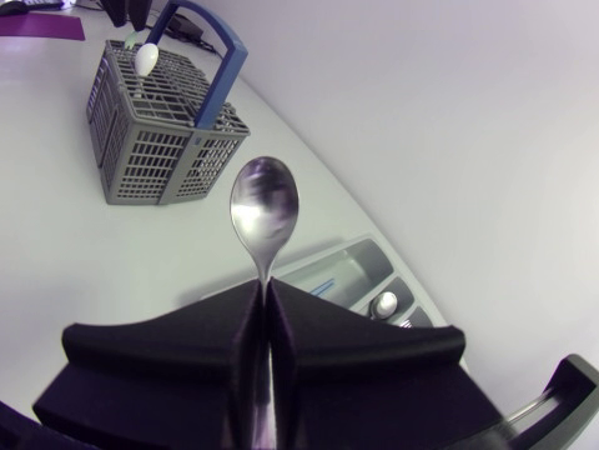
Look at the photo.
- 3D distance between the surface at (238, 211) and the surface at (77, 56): 62.3 cm
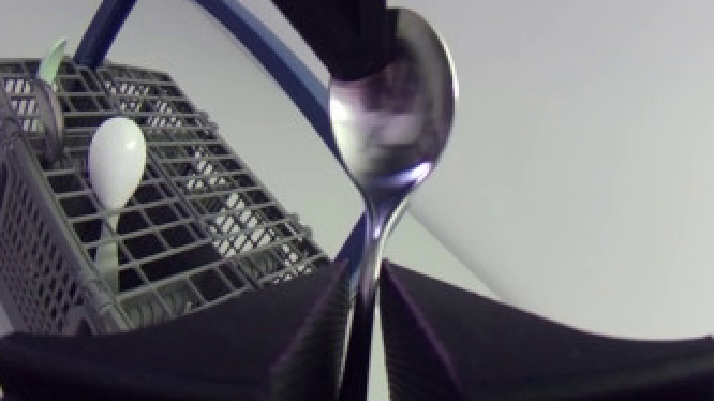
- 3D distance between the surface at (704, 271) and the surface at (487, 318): 72.7 cm
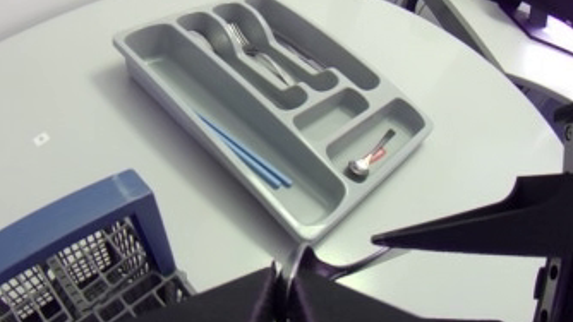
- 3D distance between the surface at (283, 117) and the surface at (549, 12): 111.6 cm
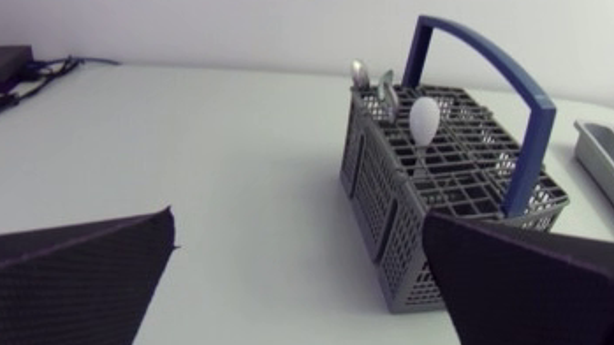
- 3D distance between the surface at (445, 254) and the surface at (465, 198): 21.3 cm
